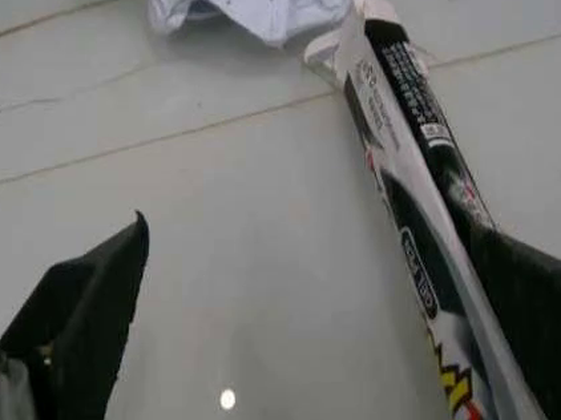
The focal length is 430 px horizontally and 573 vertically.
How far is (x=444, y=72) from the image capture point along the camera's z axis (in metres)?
0.21

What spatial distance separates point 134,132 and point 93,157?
2.2 cm

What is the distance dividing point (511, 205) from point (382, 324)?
6.5 cm

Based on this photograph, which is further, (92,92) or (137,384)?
(92,92)

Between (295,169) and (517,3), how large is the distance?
0.14 metres

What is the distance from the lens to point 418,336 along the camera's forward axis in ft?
0.49

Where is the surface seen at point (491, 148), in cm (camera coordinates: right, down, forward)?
(8.8, -1.9, 18.4)

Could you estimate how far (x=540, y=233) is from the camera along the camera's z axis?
162mm

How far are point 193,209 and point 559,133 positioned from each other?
0.510ft

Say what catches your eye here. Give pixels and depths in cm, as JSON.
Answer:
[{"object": "flattened printed wrapper", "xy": [427, 219], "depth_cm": 13.9}]

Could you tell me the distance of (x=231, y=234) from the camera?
17.5 centimetres

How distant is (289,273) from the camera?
165 mm

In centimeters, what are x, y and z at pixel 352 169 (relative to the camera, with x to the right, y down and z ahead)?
(3.1, -1.3, 18.5)

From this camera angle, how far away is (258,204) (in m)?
0.18

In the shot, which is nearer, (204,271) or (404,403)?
(404,403)

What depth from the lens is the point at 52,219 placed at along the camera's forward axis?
0.618 ft

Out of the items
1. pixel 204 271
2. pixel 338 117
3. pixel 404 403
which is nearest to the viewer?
pixel 404 403

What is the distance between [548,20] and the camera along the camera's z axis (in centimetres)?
21.8
